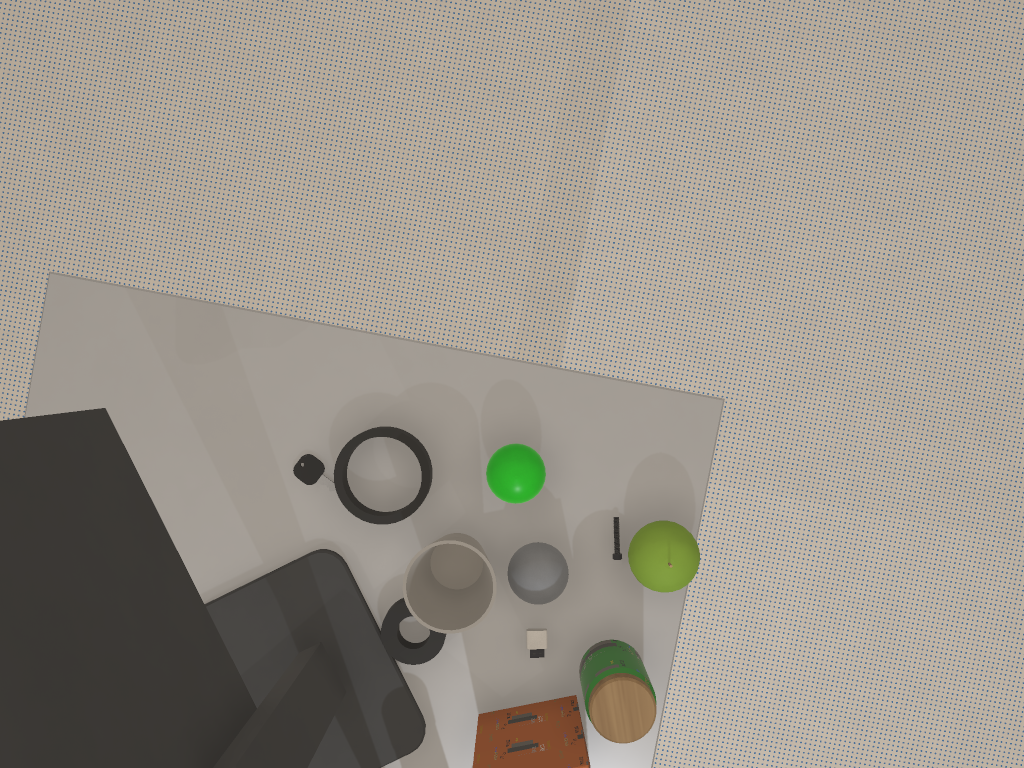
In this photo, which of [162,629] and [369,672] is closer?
[162,629]

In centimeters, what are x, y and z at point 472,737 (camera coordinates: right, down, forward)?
(-3.9, 34.9, 90.1)

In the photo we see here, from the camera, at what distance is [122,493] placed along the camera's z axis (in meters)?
0.71

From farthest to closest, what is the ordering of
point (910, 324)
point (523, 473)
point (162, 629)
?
1. point (910, 324)
2. point (523, 473)
3. point (162, 629)

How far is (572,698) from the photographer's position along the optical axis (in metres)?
0.89

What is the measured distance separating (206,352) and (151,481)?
5.44 inches

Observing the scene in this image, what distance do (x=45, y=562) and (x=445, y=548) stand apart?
1.302 feet

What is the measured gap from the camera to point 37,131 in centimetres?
172.5

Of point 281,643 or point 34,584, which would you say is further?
point 281,643

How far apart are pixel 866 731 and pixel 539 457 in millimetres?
1255

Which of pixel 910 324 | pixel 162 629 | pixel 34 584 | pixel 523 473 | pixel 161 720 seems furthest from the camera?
pixel 910 324

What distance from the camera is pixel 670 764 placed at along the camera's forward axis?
1.75 metres

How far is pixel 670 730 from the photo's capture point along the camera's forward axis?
1749 millimetres

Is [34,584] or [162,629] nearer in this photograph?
[34,584]

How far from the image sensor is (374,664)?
2.918 ft

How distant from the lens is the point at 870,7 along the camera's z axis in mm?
1706

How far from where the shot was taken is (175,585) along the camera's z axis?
0.72m

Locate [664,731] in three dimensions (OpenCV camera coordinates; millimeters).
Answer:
(292, 666, 1749)

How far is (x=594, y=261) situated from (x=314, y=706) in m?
1.11

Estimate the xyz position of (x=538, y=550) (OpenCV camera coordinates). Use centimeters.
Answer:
(2.5, 15.5, 85.1)

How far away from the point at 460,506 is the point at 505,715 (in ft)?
0.68

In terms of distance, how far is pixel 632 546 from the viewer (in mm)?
855

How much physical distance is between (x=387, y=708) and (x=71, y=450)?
0.40 m
